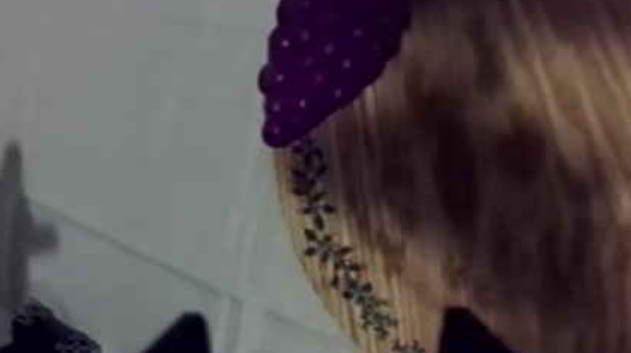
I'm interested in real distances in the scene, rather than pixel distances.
the spot at column 454, row 11 ↔ the spot at column 60, row 104 distance: 31.3 cm
the spot at column 45, row 26 → the spot at column 553, row 8 length: 38.5 cm
the spot at column 60, row 104 z distance from camera: 43.6 cm
closer to viewer the spot at column 461, row 202 vs the spot at column 41, row 84: the spot at column 461, row 202
